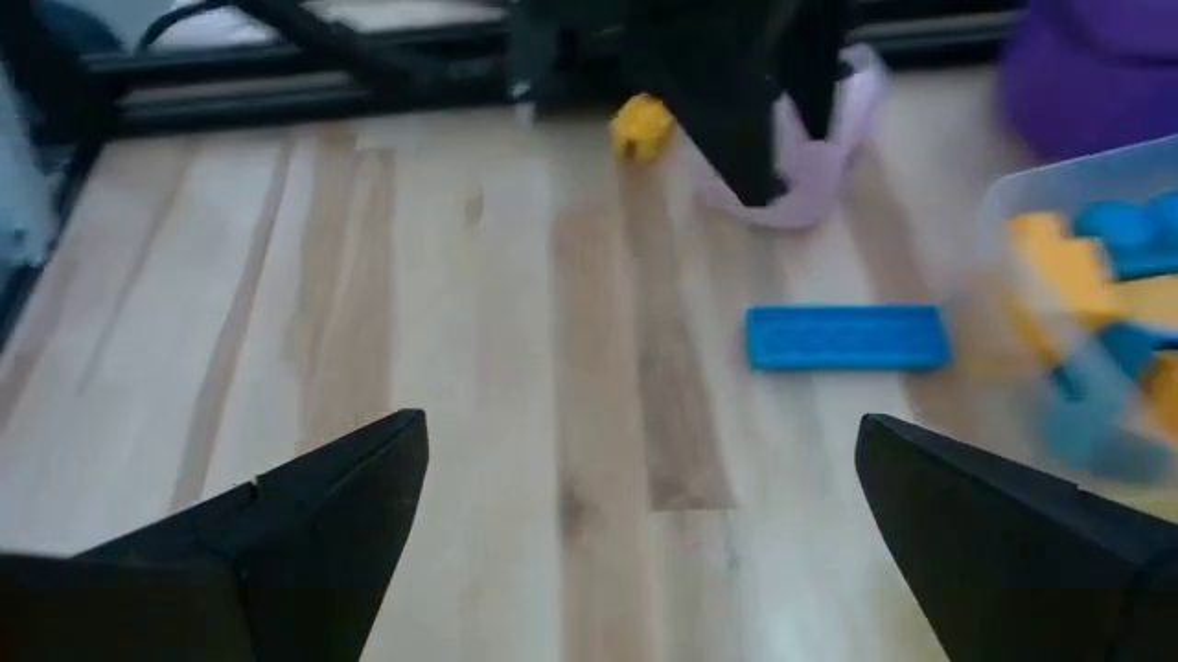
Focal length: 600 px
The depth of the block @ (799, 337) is 31 cm.
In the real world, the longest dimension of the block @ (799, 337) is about 10 cm.
